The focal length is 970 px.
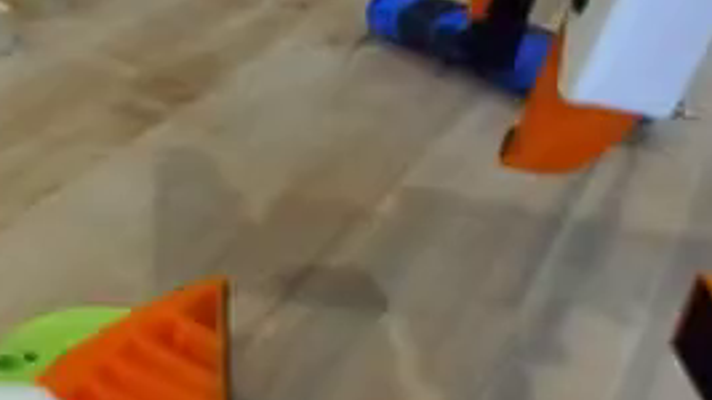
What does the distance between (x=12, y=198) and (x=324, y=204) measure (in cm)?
16.2

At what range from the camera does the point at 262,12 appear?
71.6 centimetres

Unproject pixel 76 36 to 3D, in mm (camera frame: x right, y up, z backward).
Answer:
(-184, 108, -630)

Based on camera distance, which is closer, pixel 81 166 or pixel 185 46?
pixel 81 166

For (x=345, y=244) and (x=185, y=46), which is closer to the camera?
(x=345, y=244)

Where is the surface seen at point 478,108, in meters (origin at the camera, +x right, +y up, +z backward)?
(0.077, 0.059, -0.648)

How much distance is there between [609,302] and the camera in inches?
19.40

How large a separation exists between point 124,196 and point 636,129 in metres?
0.347

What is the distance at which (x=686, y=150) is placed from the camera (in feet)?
2.131

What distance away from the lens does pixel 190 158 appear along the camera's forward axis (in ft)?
1.743

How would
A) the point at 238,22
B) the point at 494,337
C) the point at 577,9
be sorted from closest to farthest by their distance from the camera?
the point at 577,9
the point at 494,337
the point at 238,22

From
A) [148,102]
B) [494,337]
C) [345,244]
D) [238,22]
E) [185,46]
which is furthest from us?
[238,22]

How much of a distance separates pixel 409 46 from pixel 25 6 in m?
0.265

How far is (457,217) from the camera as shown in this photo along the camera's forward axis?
1.747 ft

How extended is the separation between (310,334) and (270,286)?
0.119ft

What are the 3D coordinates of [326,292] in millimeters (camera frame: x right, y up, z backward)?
(-14, -43, -457)

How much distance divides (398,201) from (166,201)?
0.127m

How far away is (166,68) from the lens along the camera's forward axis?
0.617 meters

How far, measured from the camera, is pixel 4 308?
403mm

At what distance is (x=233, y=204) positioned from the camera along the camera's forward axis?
0.504 metres

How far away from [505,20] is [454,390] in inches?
6.09

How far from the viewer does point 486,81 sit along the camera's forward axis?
682 mm
